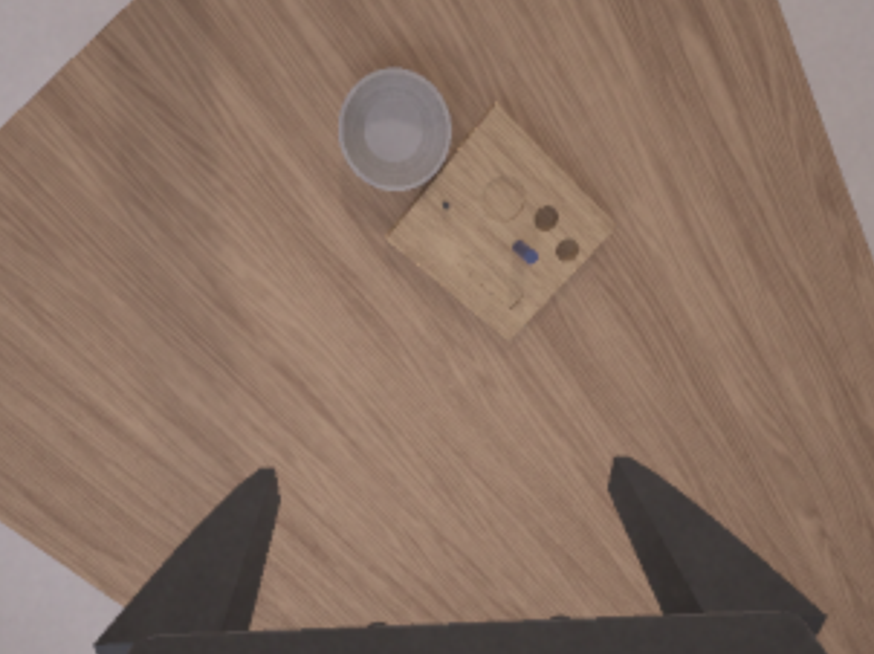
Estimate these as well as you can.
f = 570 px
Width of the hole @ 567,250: 0.022 meters
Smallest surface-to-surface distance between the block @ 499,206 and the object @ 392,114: 0.010 meters
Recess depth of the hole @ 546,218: 0.016 meters
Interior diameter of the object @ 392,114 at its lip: 0.081 meters
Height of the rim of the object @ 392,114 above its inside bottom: 0.029 meters
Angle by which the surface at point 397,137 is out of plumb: 90 degrees
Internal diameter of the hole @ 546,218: 0.022 meters
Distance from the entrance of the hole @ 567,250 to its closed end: 0.015 meters
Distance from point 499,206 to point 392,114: 0.116 meters
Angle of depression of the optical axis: 69 degrees
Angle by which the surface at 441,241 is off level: 0 degrees
